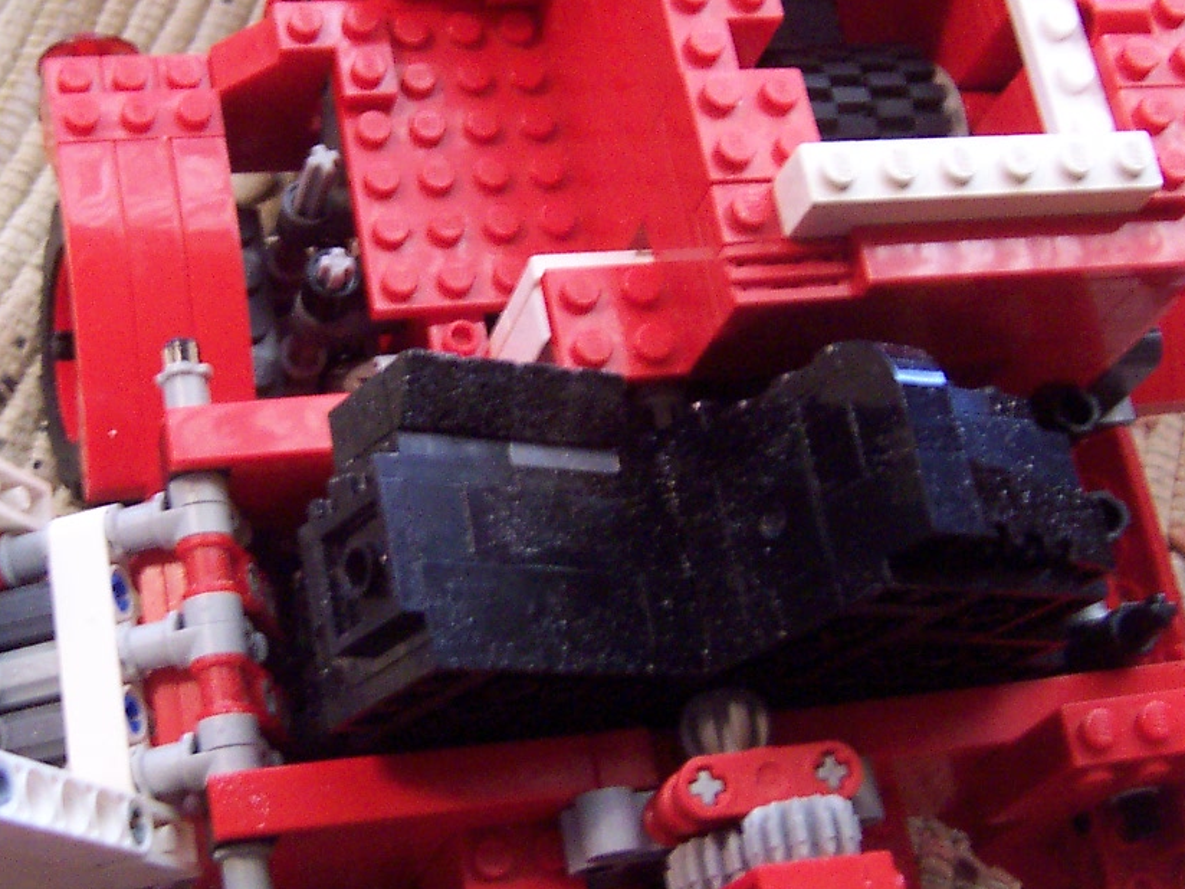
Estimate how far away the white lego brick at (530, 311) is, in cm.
31.0
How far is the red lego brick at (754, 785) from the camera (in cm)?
27.4
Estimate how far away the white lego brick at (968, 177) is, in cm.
28.4
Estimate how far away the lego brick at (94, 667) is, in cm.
28.4
